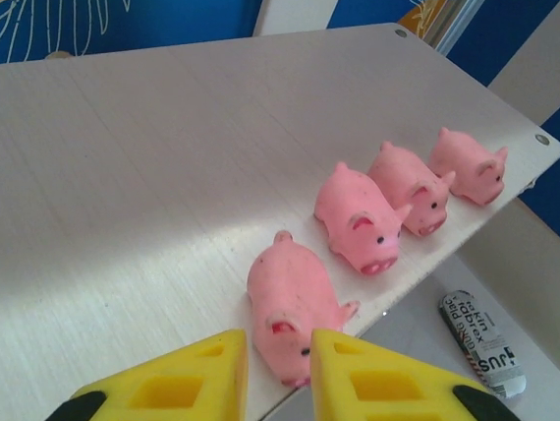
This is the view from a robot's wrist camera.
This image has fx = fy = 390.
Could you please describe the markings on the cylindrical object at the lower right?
It has dark lettering on a light background, with a black section at one end.
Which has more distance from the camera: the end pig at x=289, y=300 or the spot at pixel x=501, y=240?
the spot at pixel x=501, y=240
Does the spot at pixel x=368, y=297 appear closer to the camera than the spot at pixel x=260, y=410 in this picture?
no
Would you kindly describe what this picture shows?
Four pink toy pigs stand in a row along the edge of a pale board, with yellow gripper fingers in front and a battery-like cylinder lying below.
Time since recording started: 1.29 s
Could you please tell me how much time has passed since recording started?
1.29 s
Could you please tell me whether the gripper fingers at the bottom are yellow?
Yes, they are.
